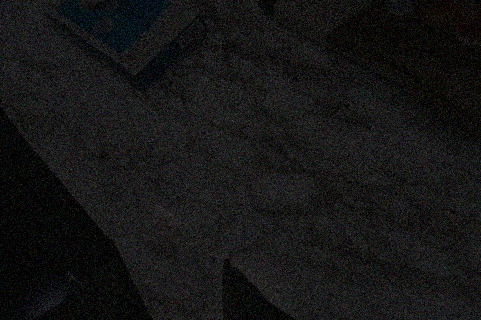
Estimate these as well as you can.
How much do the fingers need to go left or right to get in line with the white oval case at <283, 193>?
Measured left/right from the fingertips, the white oval case at <283, 193> sits 10.2 cm to the right.
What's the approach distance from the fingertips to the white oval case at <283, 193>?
Counting only the direction the gripper points, the white oval case at <283, 193> is ahead of the jaw tips by 22.2 cm.
